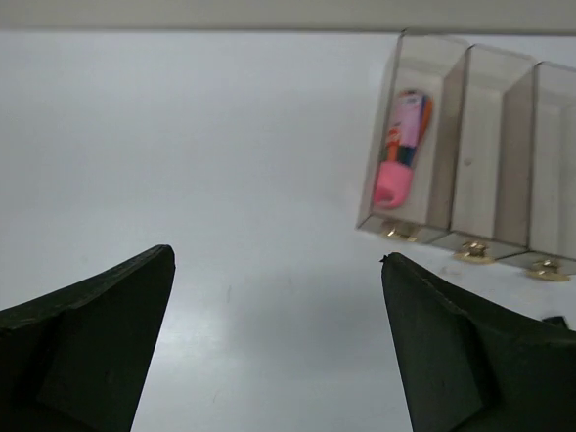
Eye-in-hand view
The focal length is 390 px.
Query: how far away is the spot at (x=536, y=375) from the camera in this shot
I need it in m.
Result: 0.055 meters.
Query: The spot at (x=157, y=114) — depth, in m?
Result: 0.442 meters.
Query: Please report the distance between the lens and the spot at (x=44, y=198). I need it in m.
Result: 0.410 meters.
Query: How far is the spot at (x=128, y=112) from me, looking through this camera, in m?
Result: 0.441 meters.
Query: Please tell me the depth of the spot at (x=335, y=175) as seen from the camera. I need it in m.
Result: 0.437 meters.
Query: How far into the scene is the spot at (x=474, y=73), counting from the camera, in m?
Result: 0.465 meters.
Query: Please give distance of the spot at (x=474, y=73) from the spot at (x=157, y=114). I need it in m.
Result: 0.384 meters.
